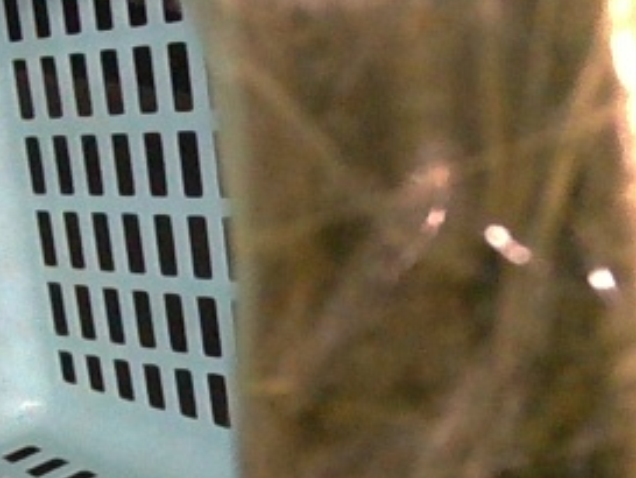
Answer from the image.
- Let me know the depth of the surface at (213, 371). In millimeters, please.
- That's 314 millimeters.
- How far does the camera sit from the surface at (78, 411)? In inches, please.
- Looks like 13.6 inches.
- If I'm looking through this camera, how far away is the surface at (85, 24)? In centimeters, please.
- About 30.8 centimeters from the camera.
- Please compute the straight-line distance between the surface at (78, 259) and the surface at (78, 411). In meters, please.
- Looks like 0.057 meters.
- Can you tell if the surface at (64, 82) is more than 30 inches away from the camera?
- No.
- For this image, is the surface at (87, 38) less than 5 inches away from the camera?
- No.
